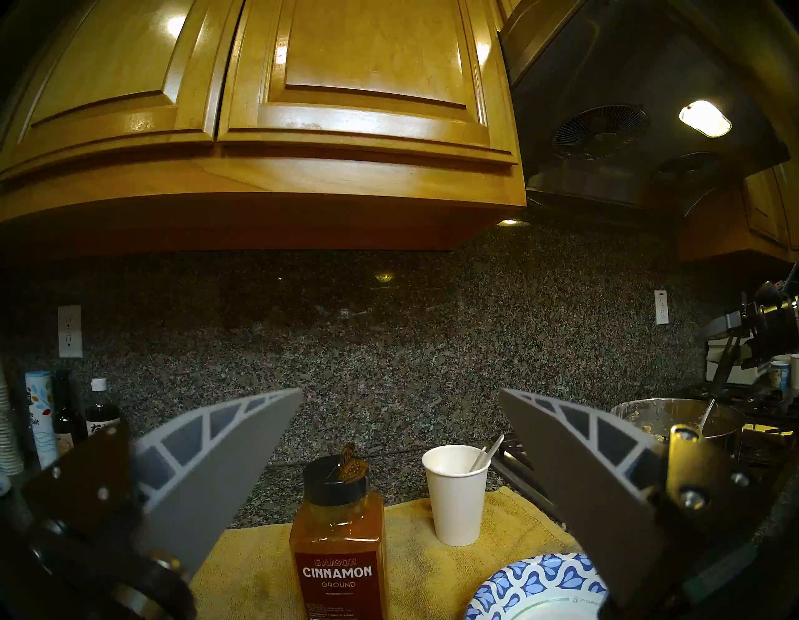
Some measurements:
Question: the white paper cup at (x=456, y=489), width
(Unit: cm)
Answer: Roughly 6.8 centimeters

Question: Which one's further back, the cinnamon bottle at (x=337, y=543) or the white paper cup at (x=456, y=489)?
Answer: The white paper cup

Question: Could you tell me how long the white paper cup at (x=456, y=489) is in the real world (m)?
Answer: Roughly 0.126 meters

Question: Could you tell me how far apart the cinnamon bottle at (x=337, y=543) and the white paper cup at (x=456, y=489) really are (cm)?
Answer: Roughly 17.7 centimeters

